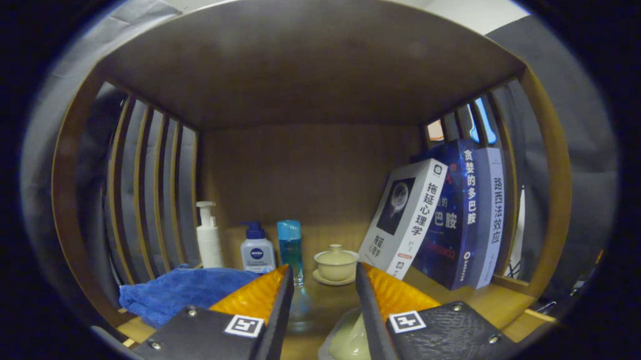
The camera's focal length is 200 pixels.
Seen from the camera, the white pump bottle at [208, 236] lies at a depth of thirty-two centimetres.
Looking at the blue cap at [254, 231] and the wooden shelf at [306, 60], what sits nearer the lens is the wooden shelf.
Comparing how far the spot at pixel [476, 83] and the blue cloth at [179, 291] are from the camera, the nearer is the blue cloth at [179, 291].
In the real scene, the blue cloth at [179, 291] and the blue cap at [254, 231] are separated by nineteen centimetres, point to point.
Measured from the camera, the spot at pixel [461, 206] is twenty-four centimetres away.
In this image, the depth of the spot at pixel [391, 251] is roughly twenty-seven centimetres.
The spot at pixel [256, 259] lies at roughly thirty-four centimetres from the camera.
